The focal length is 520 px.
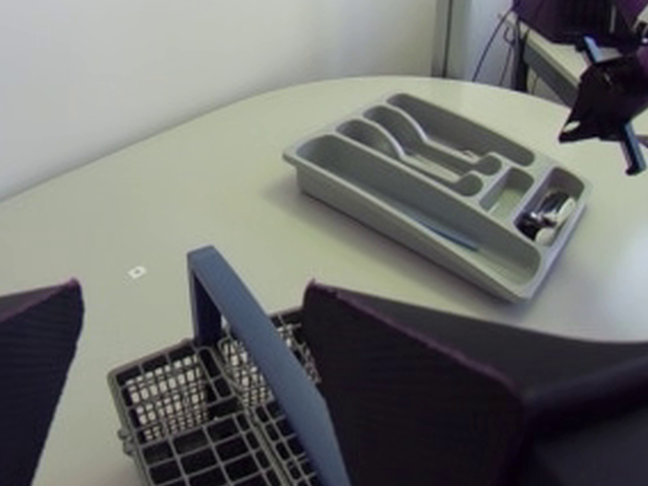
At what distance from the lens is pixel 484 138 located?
756 mm

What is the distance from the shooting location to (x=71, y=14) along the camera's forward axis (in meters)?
0.610

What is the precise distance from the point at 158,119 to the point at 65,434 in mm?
576

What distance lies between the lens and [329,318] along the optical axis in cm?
9.8

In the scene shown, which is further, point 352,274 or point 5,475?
point 352,274

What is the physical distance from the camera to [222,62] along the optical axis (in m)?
0.867

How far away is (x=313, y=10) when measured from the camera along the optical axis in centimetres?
98.2

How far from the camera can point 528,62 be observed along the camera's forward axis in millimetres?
1416

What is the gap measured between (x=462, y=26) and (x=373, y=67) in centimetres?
30.9

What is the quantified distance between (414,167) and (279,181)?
19.0cm

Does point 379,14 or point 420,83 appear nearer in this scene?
point 420,83

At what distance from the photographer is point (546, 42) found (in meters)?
1.264

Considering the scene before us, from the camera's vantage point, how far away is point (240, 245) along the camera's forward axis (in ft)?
1.990

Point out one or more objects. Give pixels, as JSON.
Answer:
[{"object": "grey plastic mesh cutlery basket", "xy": [227, 464]}]

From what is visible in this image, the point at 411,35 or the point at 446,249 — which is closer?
the point at 446,249

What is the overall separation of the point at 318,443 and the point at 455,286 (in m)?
0.404

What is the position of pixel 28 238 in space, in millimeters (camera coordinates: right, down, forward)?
(-373, 3, 584)

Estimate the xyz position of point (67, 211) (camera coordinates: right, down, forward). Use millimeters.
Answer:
(-342, -37, 633)
